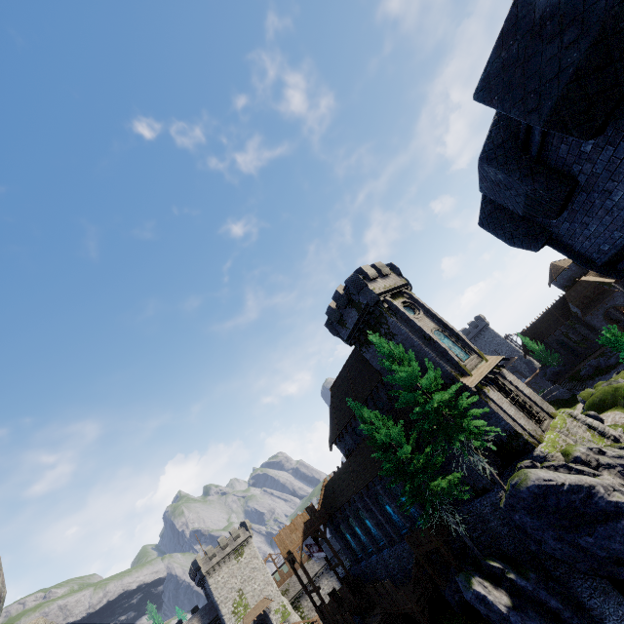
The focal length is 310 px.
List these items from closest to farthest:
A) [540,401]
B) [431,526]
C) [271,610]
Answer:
[431,526] < [540,401] < [271,610]

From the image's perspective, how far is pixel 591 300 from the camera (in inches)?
1895

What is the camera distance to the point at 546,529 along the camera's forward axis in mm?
17859

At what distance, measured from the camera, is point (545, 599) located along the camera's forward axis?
18.4 meters

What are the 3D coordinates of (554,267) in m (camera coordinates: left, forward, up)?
(-42.15, 54.28, 7.72)

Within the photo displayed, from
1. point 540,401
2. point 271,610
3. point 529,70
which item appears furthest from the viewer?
point 271,610

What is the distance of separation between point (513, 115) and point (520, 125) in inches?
87.5

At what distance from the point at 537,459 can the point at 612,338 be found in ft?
39.8

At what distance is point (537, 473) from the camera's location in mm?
18328

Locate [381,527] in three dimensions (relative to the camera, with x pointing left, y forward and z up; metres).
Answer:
(-7.39, 33.06, -22.89)

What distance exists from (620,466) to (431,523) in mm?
12983

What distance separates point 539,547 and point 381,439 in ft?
35.5

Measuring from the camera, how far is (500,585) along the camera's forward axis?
19781mm

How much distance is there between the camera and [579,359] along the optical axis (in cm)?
5341

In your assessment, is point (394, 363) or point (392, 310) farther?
point (392, 310)

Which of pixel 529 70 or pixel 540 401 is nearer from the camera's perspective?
pixel 529 70

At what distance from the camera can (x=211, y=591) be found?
55.2m

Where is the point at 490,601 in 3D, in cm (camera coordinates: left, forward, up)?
(-1083, 1889, -1750)

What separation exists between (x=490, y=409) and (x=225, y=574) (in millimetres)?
60299

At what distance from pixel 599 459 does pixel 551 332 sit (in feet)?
141

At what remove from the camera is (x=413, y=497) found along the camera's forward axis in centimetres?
2248

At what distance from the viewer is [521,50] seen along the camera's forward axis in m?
4.31

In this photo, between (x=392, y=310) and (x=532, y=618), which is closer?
(x=532, y=618)
